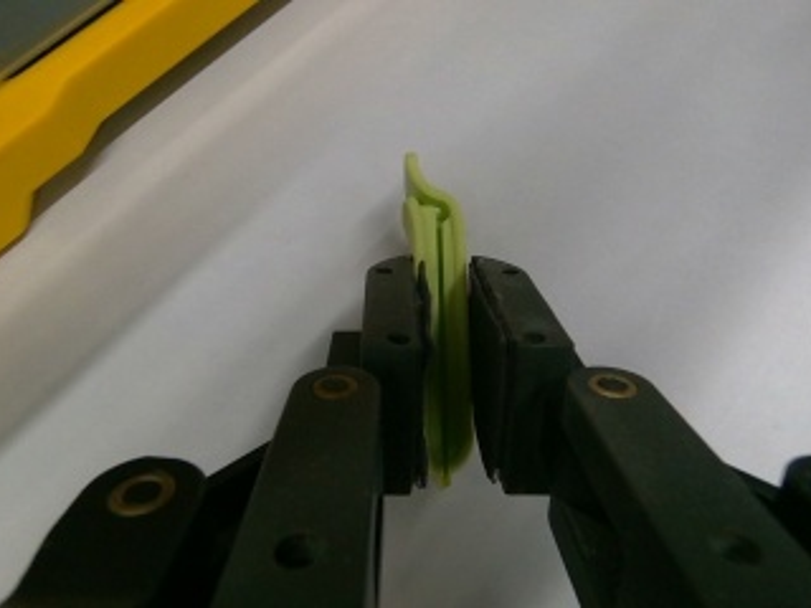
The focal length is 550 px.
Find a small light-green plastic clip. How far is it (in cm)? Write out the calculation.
Location: (444, 315)
Opposite edges: (430, 184), (456, 466)
Span in the image = √((456 - 430)² + (466 - 184)²) = 283 px
True span ≈ 4.9 cm
Distance from the camera = focal length × true span / span in the image = 550 × 4.9 / 283 = 9.5 cm
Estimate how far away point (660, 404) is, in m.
0.07
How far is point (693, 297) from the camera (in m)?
0.12
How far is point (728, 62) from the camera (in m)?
0.15
